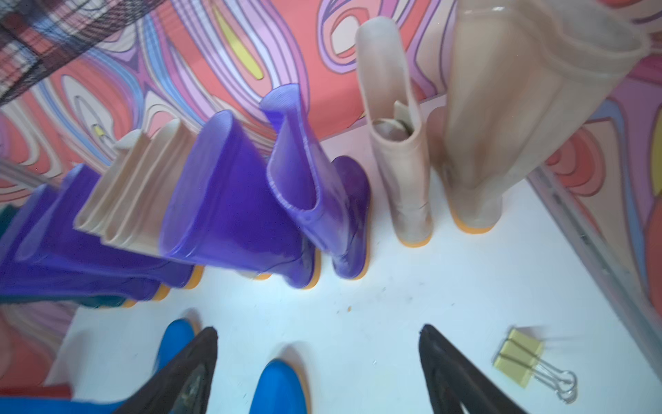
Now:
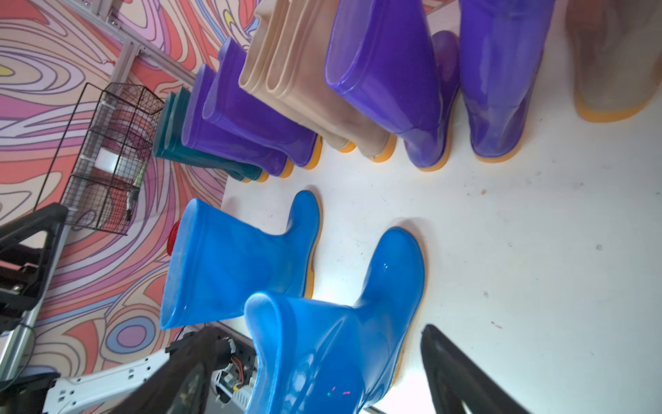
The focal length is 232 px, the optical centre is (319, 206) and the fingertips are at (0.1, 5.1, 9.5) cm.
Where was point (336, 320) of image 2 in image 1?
out of view
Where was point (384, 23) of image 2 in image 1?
[223, 194]
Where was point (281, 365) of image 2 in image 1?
out of view
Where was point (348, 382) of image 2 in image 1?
out of view
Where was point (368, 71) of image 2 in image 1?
[206, 237]
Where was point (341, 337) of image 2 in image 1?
out of view
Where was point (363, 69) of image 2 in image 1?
[199, 237]
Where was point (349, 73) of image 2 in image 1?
[180, 245]
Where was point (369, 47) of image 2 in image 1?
[203, 219]
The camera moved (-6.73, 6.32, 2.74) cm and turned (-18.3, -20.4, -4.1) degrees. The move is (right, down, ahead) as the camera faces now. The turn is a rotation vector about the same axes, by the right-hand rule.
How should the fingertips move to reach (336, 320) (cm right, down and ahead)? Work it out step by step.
Match in image 1: out of view, so can't triangulate
Estimated depth ≈ 22.8 cm
Right of the camera ≈ 1.7 cm
Down from the camera ≈ 10.4 cm
From the fingertips = (right, down, depth) - fingertips = (1.7, 10.4, 22.8) - (0.1, 5.1, 9.5) = (1.6, 5.3, 13.3) cm
Between the fingers? no
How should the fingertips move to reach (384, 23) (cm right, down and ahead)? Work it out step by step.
Match in image 1: (223, 194)
Lens distortion: small, but non-square pixels can throw off triangulation
Estimated depth ≈ 21.4 cm
Right of the camera ≈ 6.0 cm
Down from the camera ≈ -15.7 cm
From the fingertips = (right, down, depth) - fingertips = (6.0, -15.7, 21.4) - (0.1, 5.1, 9.5) = (5.9, -20.8, 11.9) cm
Between the fingers? no
